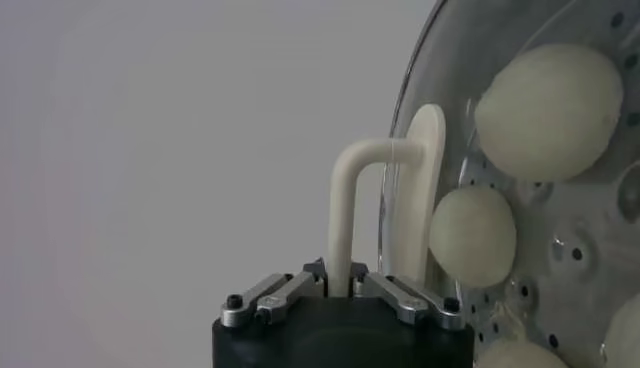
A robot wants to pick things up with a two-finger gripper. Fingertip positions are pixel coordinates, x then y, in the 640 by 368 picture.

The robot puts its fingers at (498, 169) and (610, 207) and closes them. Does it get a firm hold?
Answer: No

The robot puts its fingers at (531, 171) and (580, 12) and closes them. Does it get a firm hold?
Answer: No

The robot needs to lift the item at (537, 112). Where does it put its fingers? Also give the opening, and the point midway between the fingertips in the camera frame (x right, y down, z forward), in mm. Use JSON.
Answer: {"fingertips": [[504, 187], [543, 44]], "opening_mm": 89, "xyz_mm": [129, -44, 208]}

